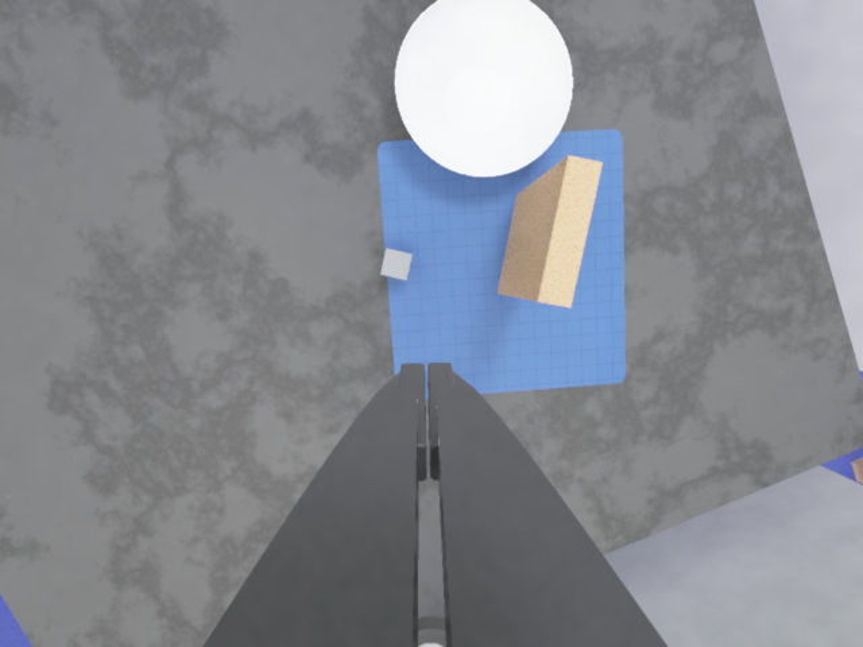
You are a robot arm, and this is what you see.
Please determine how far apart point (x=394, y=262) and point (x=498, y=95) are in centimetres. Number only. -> 22
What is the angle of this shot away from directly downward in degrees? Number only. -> 7
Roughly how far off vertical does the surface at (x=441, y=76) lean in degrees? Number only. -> 65
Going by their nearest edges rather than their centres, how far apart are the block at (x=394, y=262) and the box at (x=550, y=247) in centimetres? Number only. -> 11
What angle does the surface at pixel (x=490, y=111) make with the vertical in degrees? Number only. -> 90
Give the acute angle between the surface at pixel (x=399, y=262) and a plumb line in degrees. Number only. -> 90
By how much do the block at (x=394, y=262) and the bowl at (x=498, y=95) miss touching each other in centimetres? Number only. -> 10
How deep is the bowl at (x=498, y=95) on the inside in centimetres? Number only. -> 4
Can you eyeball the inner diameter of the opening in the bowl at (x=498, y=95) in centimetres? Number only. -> 18
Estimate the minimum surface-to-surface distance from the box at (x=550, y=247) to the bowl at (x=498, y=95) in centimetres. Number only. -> 2
